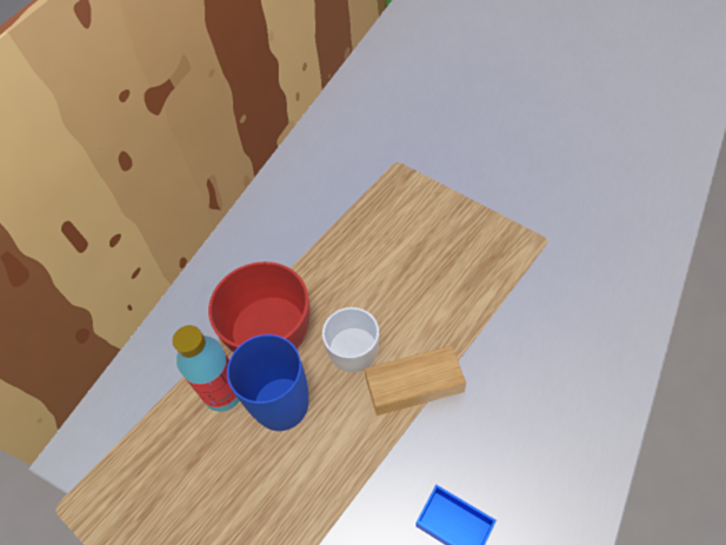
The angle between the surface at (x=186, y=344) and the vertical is 89 degrees.
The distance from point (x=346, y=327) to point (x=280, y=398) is 0.169 meters.
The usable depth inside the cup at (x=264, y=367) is 0.101 meters.
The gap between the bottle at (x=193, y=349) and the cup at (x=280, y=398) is 0.011 meters.
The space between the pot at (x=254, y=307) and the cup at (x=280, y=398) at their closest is 0.004 meters.
